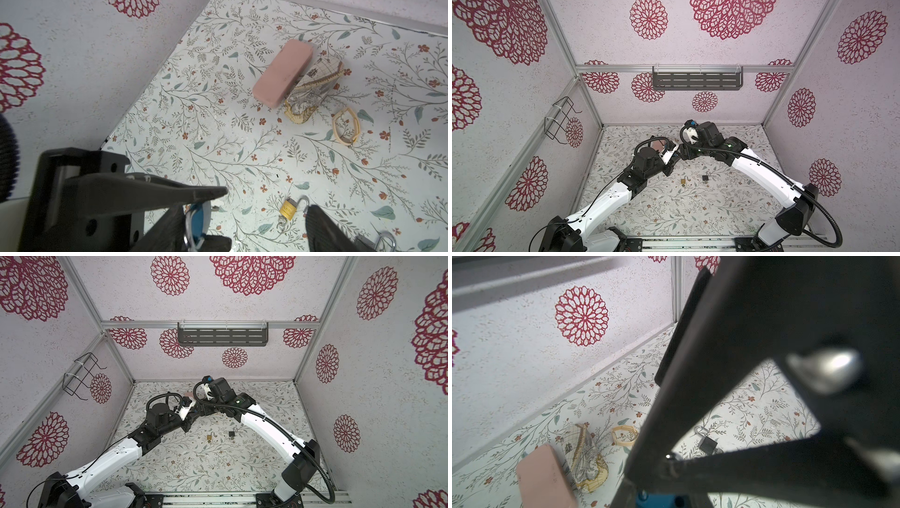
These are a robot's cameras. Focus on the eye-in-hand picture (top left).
end effector aim correction toward the key near (x=199, y=220):
28mm to the left, then 15mm down
the brass lock near (x=288, y=209) sideways correction:
82mm to the right
the key near (x=199, y=220) distance along gripper axis:
8mm
